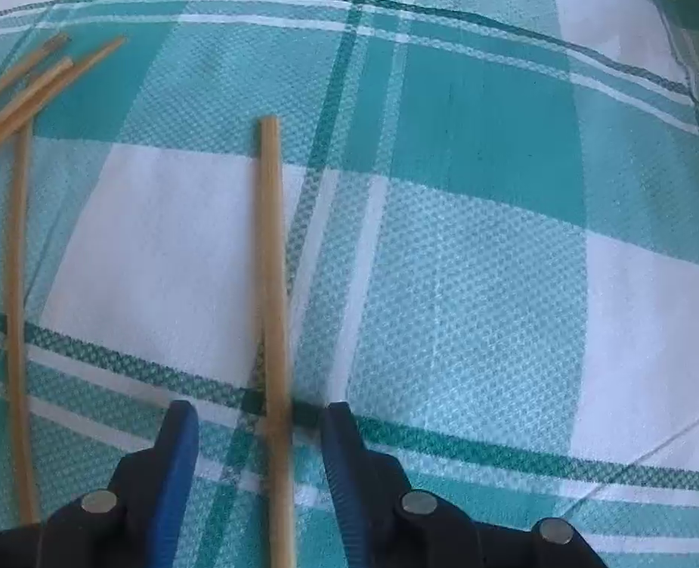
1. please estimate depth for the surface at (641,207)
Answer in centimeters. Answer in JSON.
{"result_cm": 15.2}
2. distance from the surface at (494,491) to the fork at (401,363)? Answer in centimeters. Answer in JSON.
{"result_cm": null}
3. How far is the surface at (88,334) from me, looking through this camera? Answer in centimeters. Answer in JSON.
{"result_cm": 13.0}
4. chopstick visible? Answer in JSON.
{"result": true}
